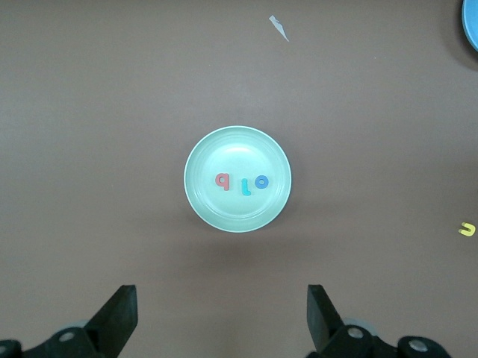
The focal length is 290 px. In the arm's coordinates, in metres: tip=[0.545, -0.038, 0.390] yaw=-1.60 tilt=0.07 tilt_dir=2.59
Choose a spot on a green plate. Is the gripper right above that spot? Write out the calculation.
Green plate: pixel (237, 178)
Where the gripper would land: (243, 184)
Gap right in the picture ≈ -0.010 m
Gap up in the picture ≈ 0.011 m
Picture right, in the arm's axes = (cos(yaw), sin(yaw)) = (cos(-1.60), sin(-1.60)) = (-0.029, -1.000)
Picture up, in the arm's axes = (-sin(yaw), cos(yaw)) = (1.000, -0.029)
Move = gap right * picture right + gap up * picture up = -0.010 * (-0.029, -1.000) + 0.011 * (1.000, -0.029) = (0.011, 0.010) m
Target = tip + move = (0.545, -0.038) + (0.011, 0.010) = (0.556, -0.028) m
Distance to move = sqrt(0.011^2 + 0.010^2) = 0.015 m
Lined up (within 0.02 m)? 0.015 < 0.02, so yes
